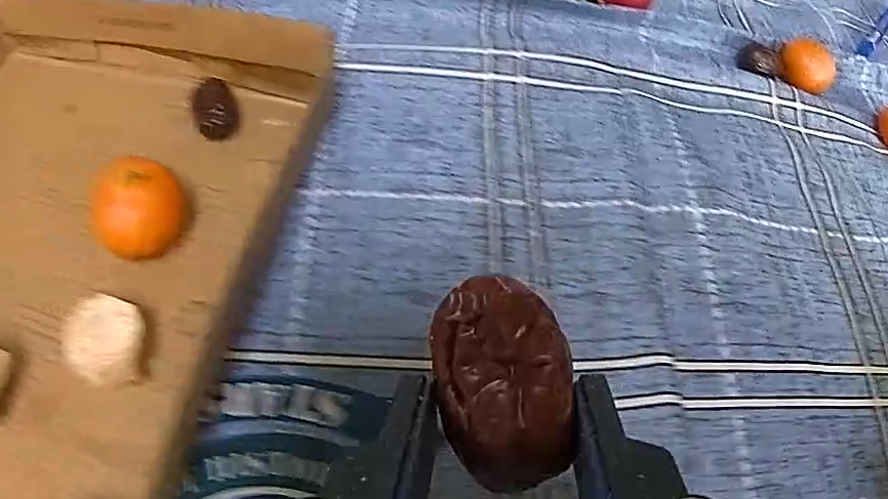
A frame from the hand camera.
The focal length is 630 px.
With y measured upward from the image's bottom edge, which of the dark brown wrinkled date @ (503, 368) or the dark round fruit @ (212, 99) comes first when sorting by y ascending?
A) the dark round fruit B) the dark brown wrinkled date
Answer: B)
Would denying that the dark brown wrinkled date is to the right of the dark round fruit @ (212, 99) be a mistake?
A) yes B) no
Answer: A)
If I tell you to grab whichever is farther left in the image, which do you take, the dark brown wrinkled date or the orange @ (138, 206)?
A) the dark brown wrinkled date B) the orange
Answer: B)
If objects in the photo were listed from top to bottom, which of the dark brown wrinkled date or the dark round fruit @ (212, 99) would come later?
A) the dark round fruit B) the dark brown wrinkled date
Answer: B)
If the rule is 'grab the dark brown wrinkled date unless it is closer to the camera than the dark round fruit @ (212, 99)', should the dark brown wrinkled date be grabbed?
A) no B) yes
Answer: A)
A crop window starts centred on the image; to bring it closer to the dark round fruit @ (212, 99), should it slide left or right?
A) right B) left
Answer: B)
